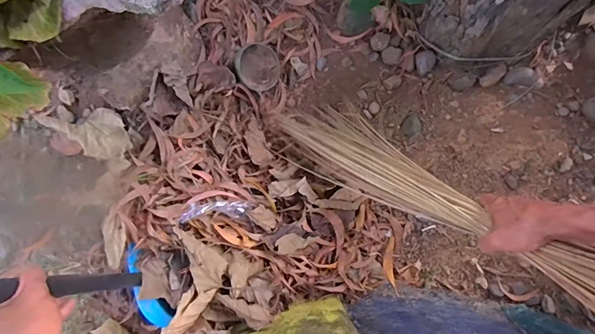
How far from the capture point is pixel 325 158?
80.1cm

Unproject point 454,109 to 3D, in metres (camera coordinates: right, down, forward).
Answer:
(0.424, -0.156, 0.998)

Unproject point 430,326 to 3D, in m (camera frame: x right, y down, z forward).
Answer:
(0.234, 0.282, 0.641)

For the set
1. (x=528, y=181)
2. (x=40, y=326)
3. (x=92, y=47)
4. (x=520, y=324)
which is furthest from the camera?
(x=528, y=181)

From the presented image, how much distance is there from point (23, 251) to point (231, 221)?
0.63m

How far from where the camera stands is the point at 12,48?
475 millimetres

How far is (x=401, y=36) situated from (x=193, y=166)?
2.069ft

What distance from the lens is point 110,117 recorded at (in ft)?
3.29

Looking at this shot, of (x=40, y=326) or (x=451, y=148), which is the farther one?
(x=451, y=148)

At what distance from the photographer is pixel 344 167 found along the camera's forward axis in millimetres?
742

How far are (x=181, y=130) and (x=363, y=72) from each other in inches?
19.61

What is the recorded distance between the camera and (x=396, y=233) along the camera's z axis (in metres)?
0.90

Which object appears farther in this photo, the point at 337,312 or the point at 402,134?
the point at 402,134

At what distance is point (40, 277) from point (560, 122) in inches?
44.68

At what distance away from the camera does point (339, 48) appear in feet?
3.37

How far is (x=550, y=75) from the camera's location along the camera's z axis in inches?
38.33

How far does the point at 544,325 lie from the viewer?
0.72 m

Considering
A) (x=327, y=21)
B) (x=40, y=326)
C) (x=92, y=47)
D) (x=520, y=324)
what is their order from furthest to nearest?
(x=327, y=21) > (x=520, y=324) > (x=92, y=47) > (x=40, y=326)

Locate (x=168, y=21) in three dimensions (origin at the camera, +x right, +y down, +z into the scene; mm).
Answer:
(-281, -318, 863)

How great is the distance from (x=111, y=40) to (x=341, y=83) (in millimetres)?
567

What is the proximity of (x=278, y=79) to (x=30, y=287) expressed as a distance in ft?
2.39

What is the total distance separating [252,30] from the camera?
1.01 meters

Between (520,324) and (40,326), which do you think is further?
(520,324)
